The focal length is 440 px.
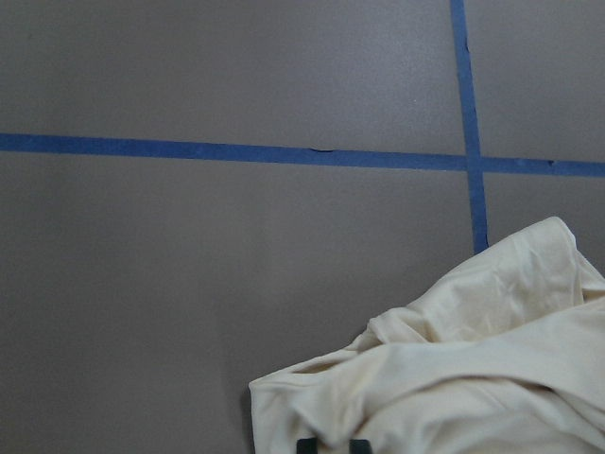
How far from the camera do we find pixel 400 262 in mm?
252

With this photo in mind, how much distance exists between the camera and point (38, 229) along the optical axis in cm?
22.9

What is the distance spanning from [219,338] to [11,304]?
0.105 metres

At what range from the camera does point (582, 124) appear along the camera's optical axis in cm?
28.8

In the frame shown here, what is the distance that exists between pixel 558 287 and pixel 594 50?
0.175 meters

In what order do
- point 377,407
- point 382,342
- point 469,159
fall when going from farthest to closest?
point 469,159 > point 382,342 > point 377,407

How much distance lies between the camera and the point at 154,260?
23.4 centimetres

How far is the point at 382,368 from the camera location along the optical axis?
0.209 m

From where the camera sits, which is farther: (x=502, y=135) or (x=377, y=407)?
(x=502, y=135)

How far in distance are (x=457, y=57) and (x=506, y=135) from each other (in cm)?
6.0

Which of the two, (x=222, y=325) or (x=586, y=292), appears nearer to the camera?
(x=222, y=325)

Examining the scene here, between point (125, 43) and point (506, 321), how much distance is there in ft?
0.877

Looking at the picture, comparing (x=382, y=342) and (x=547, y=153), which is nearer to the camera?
(x=382, y=342)

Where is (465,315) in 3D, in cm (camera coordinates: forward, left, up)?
(23.3, -8.6, -4.6)

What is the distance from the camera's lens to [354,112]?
0.268 m

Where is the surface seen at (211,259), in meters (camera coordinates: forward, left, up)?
(0.238, 0.050, -0.016)

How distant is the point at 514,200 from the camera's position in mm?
270

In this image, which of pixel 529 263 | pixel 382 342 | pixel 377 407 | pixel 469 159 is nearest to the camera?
pixel 377 407

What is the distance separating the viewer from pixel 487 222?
26.5cm

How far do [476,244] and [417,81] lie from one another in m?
0.108

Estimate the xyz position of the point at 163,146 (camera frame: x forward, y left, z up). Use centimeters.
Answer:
(24.7, 7.9, 4.7)

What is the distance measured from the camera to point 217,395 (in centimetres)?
22.3

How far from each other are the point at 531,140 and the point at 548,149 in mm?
13
